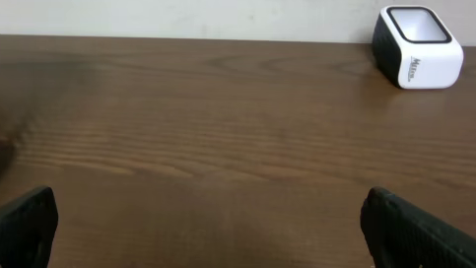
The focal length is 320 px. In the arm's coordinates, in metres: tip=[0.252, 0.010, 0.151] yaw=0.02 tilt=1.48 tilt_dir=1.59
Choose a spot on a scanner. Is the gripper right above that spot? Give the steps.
Scanner: at (418, 46)
Where the gripper would land: below the image
Error right in the image ≈ 0.285 m
Error up in the image ≈ 0.333 m
Image right, in the arm's axes = (cos(yaw), sin(yaw)) = (cos(0.02), sin(0.02)) = (1.000, 0.020)
Image up, in the arm's axes = (-sin(yaw), cos(yaw)) = (-0.020, 1.000)
Move = error right × image right + error up × image up = 0.285 × (1.000, 0.020) + 0.333 × (-0.020, 1.000) = (0.278, 0.339) m
Target = tip + move = (0.252, 0.010) + (0.278, 0.339) = (0.530, 0.349) m
Length of the move = √(0.278² + 0.339²) = 0.438 m
Lined up (within 0.02 m)? 0.438 ≥ 0.02, so no
